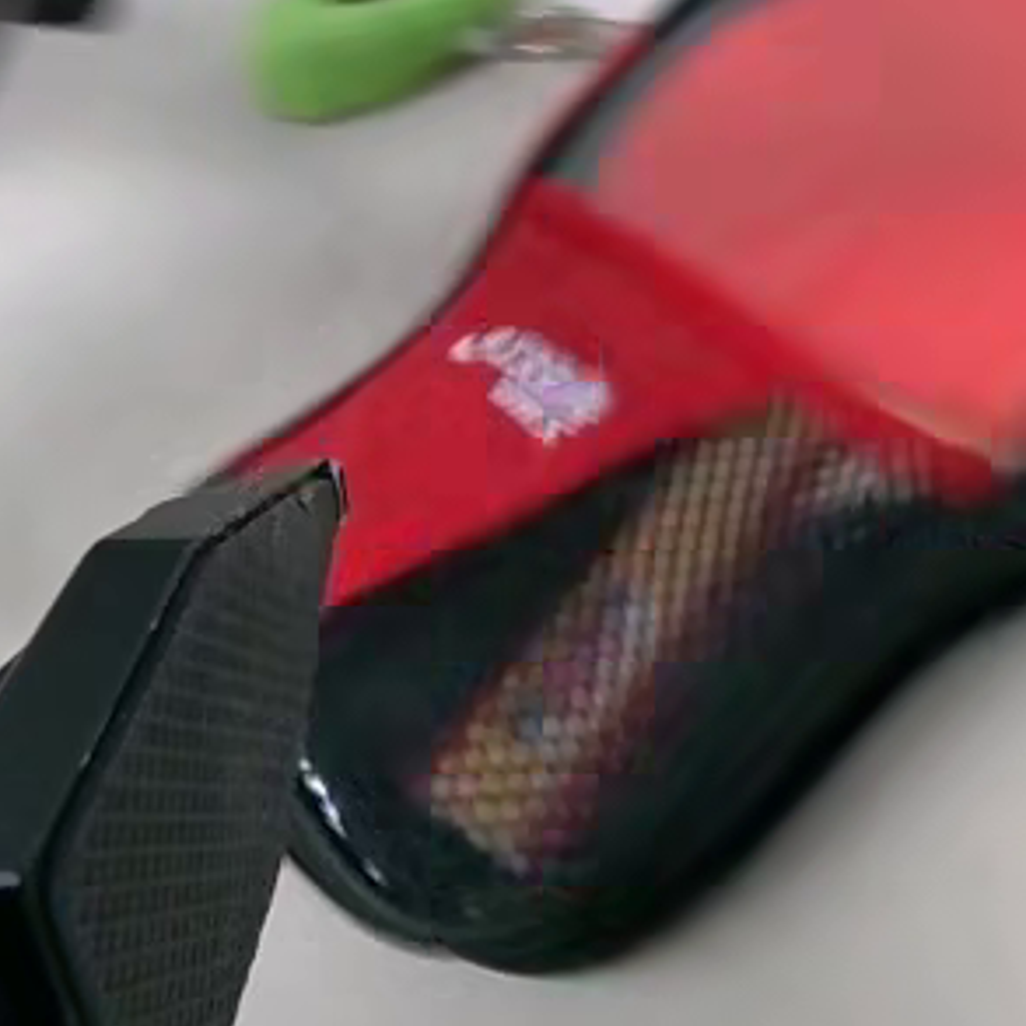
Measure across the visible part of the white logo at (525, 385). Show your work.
Real size ≈ 1.5 cm
Edges: (504, 416), (555, 345)
Apparent size = √((555 − 504)² + (416 − 345)²) = 87 px
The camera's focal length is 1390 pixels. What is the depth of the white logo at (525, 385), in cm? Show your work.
Distance from the camera = focal length × real size / apparent size = 1390 × 1.5 / 87 = 24.0 cm
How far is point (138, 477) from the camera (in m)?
0.25
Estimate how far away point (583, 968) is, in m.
0.19
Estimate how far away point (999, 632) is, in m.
0.21
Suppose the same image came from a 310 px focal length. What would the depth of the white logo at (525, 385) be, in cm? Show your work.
Distance from the camera = focal length × real size / apparent size = 310 × 1.5 / 87 = 5.3 cm
